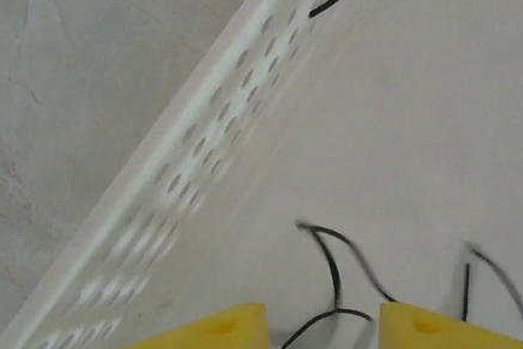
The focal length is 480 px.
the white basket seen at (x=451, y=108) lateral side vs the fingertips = right
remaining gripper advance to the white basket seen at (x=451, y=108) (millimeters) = 143
